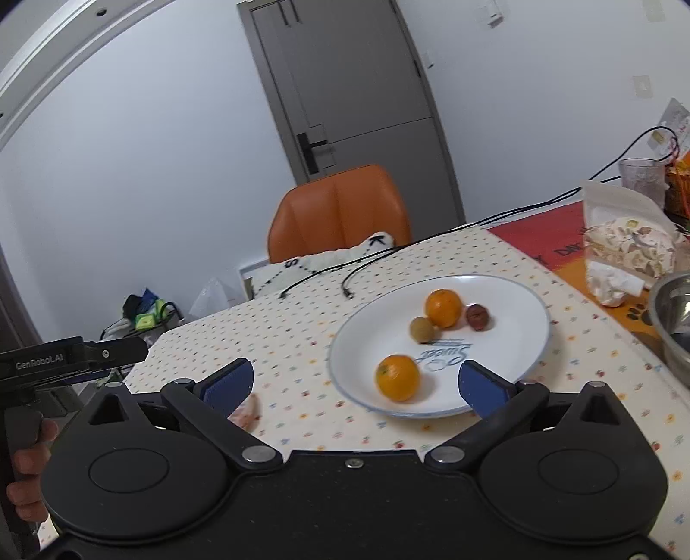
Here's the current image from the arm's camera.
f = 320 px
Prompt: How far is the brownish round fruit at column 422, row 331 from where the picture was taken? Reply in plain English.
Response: From the lens, the brownish round fruit at column 422, row 331 is about 31.7 cm away.

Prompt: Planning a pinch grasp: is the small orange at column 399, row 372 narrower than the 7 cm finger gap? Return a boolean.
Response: True

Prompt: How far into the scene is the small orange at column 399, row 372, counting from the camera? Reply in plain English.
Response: In this image, the depth of the small orange at column 399, row 372 is roughly 25.3 cm.

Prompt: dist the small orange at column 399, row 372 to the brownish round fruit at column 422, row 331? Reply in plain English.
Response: distance from the small orange at column 399, row 372 to the brownish round fruit at column 422, row 331 is roughly 7.5 cm

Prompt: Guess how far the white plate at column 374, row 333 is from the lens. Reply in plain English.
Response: The estimated depth of the white plate at column 374, row 333 from the camera is 34.5 cm.

